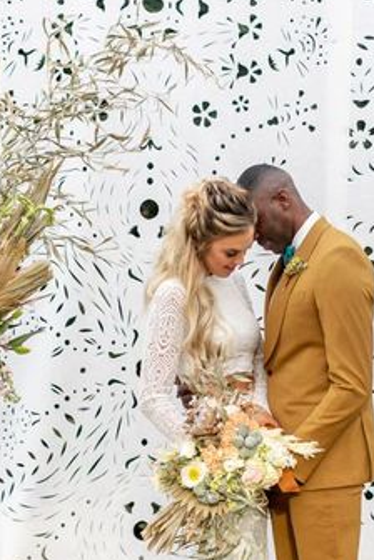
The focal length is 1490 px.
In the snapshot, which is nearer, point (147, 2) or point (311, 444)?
point (311, 444)

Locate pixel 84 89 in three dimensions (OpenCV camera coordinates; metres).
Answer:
(-0.34, -0.64, 4.99)

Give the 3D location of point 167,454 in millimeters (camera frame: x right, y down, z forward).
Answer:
(-49, 442, 3781)

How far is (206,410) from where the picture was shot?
379 cm

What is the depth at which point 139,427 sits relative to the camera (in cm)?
498

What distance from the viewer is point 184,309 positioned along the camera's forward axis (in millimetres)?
3872

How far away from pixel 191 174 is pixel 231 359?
115 cm

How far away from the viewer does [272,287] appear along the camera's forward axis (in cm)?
408

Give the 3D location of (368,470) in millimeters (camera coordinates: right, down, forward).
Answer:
(475, 502, 3907)

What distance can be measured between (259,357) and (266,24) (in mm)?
1331

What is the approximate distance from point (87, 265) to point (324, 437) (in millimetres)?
1432

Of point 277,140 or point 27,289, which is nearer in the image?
point 27,289

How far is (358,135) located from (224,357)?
1277 millimetres

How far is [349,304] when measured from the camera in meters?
3.79

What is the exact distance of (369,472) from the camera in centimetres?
391

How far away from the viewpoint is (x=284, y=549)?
401cm

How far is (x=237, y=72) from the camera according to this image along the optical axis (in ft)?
16.1

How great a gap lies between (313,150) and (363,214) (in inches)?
10.5

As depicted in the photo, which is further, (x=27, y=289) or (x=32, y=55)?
(x=32, y=55)

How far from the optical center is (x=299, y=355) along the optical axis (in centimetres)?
392

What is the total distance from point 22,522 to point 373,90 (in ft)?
6.03
